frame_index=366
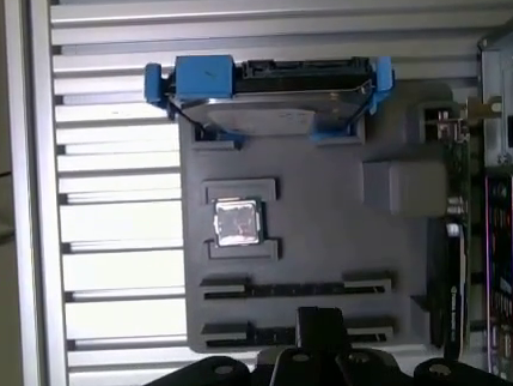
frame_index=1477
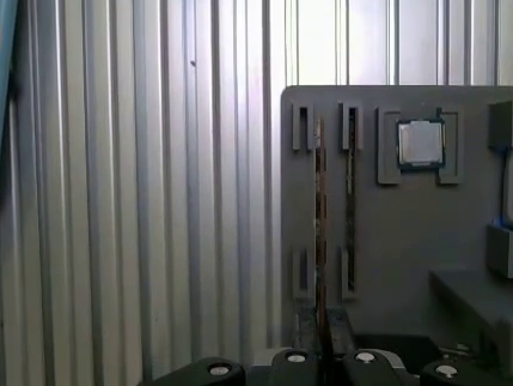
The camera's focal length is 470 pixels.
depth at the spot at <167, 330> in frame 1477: 38.6 cm
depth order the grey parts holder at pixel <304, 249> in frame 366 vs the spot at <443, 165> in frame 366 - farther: The grey parts holder at pixel <304, 249> in frame 366
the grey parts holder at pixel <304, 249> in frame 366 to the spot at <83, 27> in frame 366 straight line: 25.1 cm
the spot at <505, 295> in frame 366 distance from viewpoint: 33.3 cm
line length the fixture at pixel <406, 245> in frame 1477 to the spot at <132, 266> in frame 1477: 21.6 cm
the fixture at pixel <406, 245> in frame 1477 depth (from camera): 36.2 cm
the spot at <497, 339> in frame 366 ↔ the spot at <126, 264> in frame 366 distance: 29.4 cm
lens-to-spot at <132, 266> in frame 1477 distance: 38.3 cm
